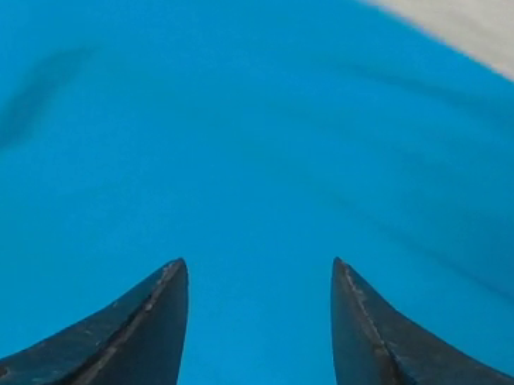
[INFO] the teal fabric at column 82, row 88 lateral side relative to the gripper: Left.
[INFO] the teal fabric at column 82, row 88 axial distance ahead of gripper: 16.2 centimeters.
